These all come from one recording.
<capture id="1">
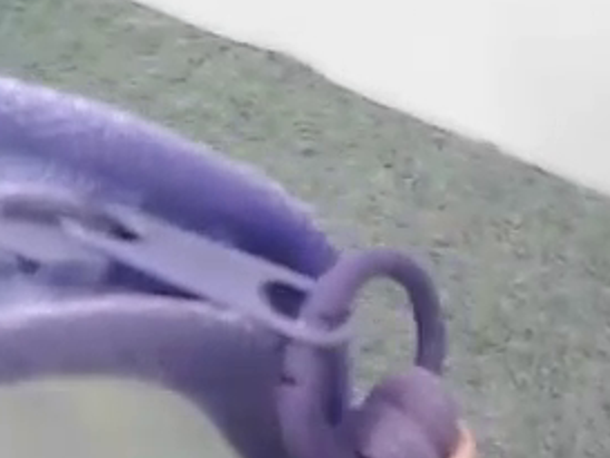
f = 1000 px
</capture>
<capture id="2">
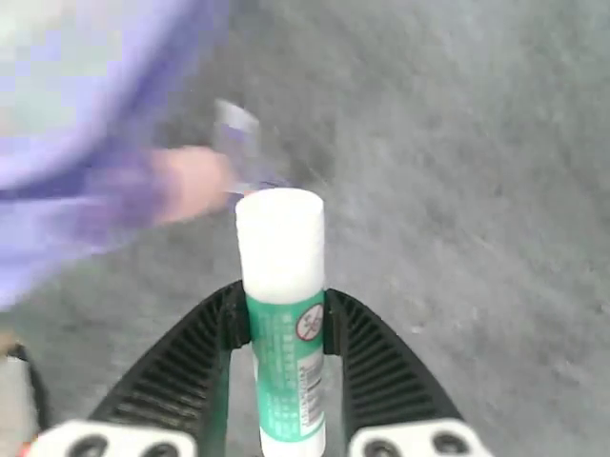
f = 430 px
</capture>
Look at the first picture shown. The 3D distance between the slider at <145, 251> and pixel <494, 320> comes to 24.5 cm.
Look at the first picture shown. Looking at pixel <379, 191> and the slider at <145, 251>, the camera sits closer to the slider at <145, 251>.
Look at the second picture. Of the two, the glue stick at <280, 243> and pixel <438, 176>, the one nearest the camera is the glue stick at <280, 243>.
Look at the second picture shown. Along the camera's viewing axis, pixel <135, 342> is 26.9 cm out.
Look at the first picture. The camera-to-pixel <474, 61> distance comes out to 44.7 cm.
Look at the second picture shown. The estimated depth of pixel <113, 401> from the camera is 8.2 cm.
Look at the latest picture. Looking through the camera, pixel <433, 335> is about 26.6 cm away.
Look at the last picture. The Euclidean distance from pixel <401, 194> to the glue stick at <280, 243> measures 15.3 cm.
